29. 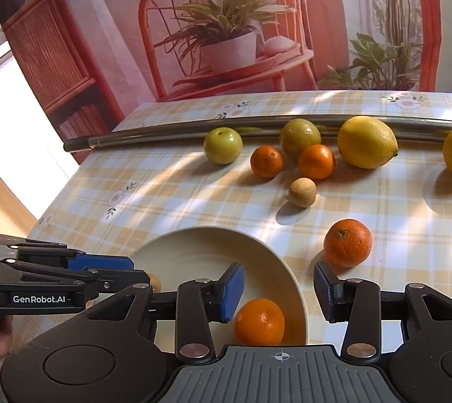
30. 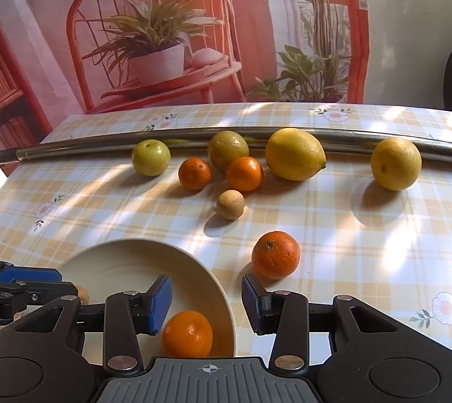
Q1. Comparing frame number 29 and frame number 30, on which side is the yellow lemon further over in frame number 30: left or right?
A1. left

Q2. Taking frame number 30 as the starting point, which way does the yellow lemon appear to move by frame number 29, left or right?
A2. right

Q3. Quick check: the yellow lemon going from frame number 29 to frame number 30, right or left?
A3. left

